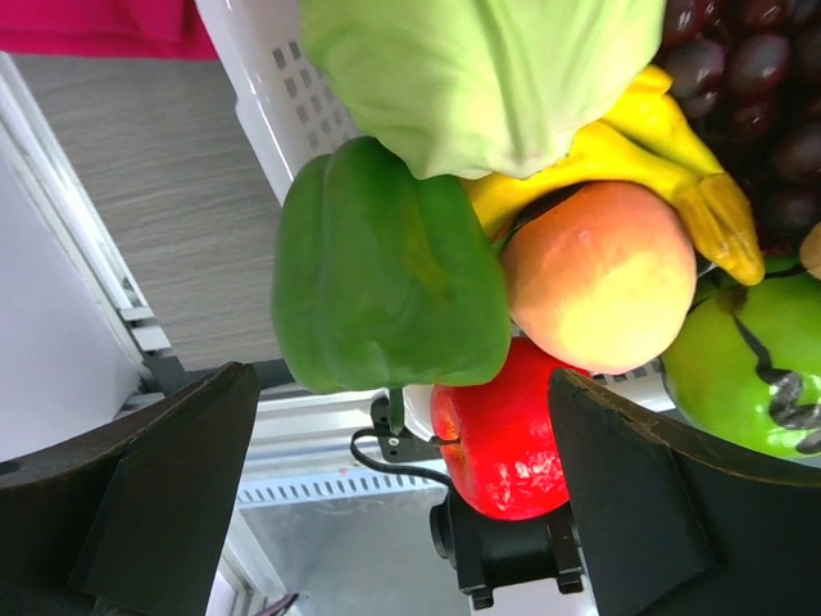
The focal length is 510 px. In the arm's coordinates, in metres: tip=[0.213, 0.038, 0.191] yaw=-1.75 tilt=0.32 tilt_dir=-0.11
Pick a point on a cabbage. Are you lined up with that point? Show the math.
Cabbage: at (475, 89)
Where the gripper would land: (400, 367)
Error right in the image ≈ 0.018 m
Error up in the image ≈ 0.076 m
Image right, in the arm's axes = (cos(yaw), sin(yaw)) = (cos(-1.75), sin(-1.75)) = (-0.178, -0.984)
Image up, in the arm's axes = (-sin(yaw), cos(yaw)) = (0.984, -0.178)
Move = error right × image right + error up × image up = 0.018 × (-0.178, -0.984) + 0.076 × (0.984, -0.178) = (0.072, -0.031) m
Goal = tip + move = (0.213, 0.038) + (0.072, -0.031) = (0.285, 0.007) m
Distance to move = √(0.072² + (-0.031)²) = 0.078 m
Lined up (within 0.02 m)? 0.078 ≥ 0.02, so no
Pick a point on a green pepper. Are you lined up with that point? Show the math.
Green pepper: at (389, 279)
Where the gripper would land: (400, 367)
Error right in the image ≈ -0.003 m
Error up in the image ≈ 0.024 m
Image right, in the arm's axes = (cos(yaw), sin(yaw)) = (cos(-1.75), sin(-1.75)) = (-0.178, -0.984)
Image up, in the arm's axes = (-sin(yaw), cos(yaw)) = (0.984, -0.178)
Move = error right × image right + error up × image up = -0.003 × (-0.178, -0.984) + 0.024 × (0.984, -0.178) = (0.024, -0.001) m
Goal = tip + move = (0.213, 0.038) + (0.024, -0.001) = (0.237, 0.037) m
Distance to move = √(0.024² + (-0.001)²) = 0.024 m
Lined up (within 0.02 m)? 0.024 ≥ 0.02, so no
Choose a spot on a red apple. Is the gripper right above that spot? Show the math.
Red apple: at (503, 462)
Where the gripper would land: (400, 367)
Error right in the image ≈ 0.039 m
Error up in the image ≈ -0.058 m
Image right, in the arm's axes = (cos(yaw), sin(yaw)) = (cos(-1.75), sin(-1.75)) = (-0.178, -0.984)
Image up, in the arm's axes = (-sin(yaw), cos(yaw)) = (0.984, -0.178)
Move = error right × image right + error up × image up = 0.039 × (-0.178, -0.984) + (-0.058) × (0.984, -0.178) = (-0.064, -0.028) m
Goal = tip + move = (0.213, 0.038) + (-0.064, -0.028) = (0.149, 0.010) m
Distance to move = √((-0.064)² + (-0.028)²) = 0.070 m
Lined up (within 0.02 m)? 0.070 ≥ 0.02, so no
